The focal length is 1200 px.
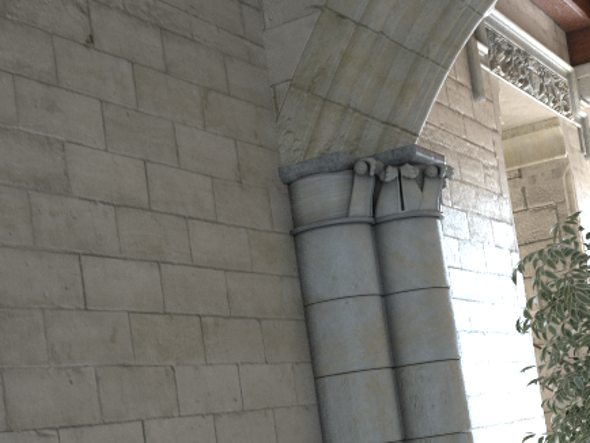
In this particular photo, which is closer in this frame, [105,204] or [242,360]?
[105,204]

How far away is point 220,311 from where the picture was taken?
3.38m

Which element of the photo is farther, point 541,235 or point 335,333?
point 541,235

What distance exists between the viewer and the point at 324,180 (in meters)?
3.83

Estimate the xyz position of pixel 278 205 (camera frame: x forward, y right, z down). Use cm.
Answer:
(384, -5, -5)

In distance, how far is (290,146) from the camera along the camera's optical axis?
391 centimetres

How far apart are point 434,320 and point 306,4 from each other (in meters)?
1.07

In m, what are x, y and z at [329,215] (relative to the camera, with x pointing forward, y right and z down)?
(3.81, 0.11, -0.02)

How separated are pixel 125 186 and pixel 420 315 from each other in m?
1.16

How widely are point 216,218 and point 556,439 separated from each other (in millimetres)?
2183

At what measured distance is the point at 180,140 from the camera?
3386 mm

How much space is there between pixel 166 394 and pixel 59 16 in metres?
0.97

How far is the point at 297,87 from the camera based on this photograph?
3.92 m

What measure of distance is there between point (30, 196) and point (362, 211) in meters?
1.37

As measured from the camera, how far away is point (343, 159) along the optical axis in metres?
3.81

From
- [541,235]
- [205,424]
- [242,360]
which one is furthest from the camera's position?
[541,235]

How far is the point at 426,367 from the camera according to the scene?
3784 mm

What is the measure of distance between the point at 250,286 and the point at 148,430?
2.44 feet

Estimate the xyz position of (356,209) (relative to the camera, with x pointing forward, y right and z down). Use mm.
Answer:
(3819, 191, -33)

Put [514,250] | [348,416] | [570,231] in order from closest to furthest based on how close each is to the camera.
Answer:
[348,416]
[570,231]
[514,250]

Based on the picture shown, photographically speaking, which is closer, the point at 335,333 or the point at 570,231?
the point at 335,333

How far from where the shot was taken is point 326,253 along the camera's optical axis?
3.78m

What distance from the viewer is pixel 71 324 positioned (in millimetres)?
2762
